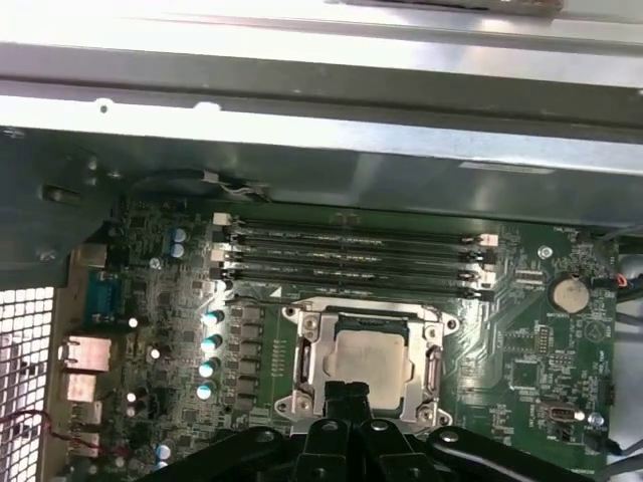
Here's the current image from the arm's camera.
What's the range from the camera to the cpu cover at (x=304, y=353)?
22.8 centimetres.
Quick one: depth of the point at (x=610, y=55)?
25.9 centimetres.
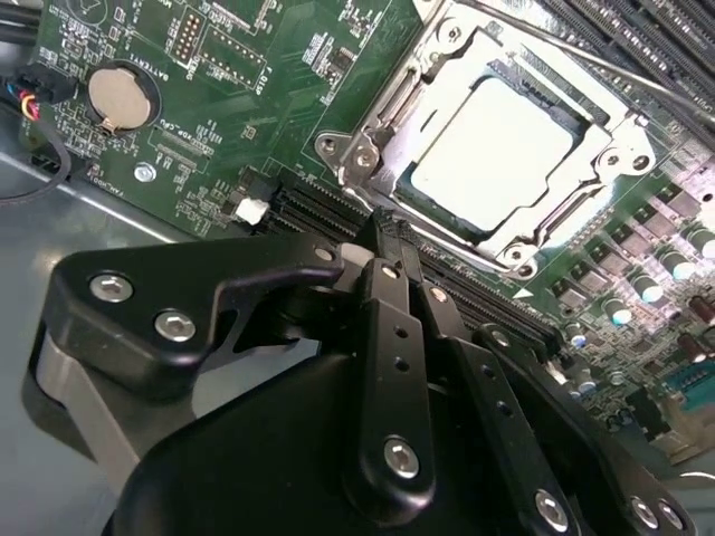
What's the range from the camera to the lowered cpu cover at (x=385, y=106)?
14.1 centimetres.
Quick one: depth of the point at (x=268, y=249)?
10.1 centimetres.
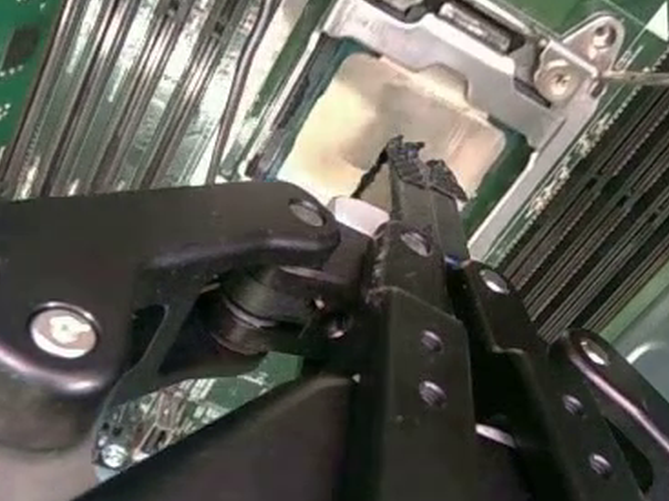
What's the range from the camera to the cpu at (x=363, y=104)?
16.0 centimetres.
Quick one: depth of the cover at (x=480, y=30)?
15.3 centimetres.
